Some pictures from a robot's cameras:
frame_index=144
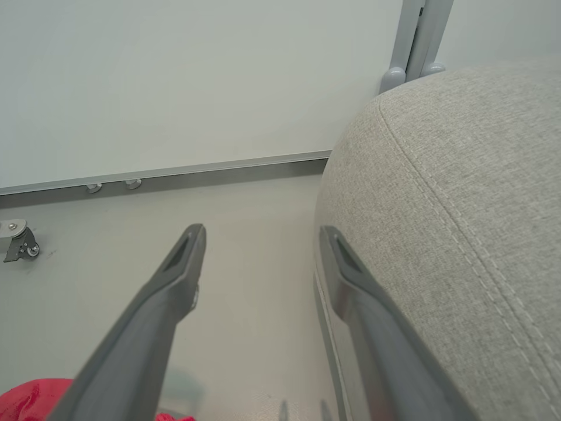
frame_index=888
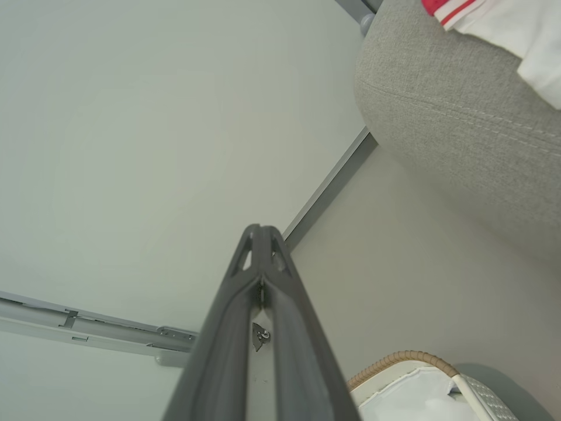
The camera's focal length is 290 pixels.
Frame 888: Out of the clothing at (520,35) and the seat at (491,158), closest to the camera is the clothing.
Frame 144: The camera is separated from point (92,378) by 2.1 inches.
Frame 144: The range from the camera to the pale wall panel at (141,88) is 18.4 inches.
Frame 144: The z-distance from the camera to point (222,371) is 16.0 inches.
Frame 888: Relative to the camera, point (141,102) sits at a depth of 20.9 inches.
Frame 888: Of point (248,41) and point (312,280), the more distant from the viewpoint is point (312,280).
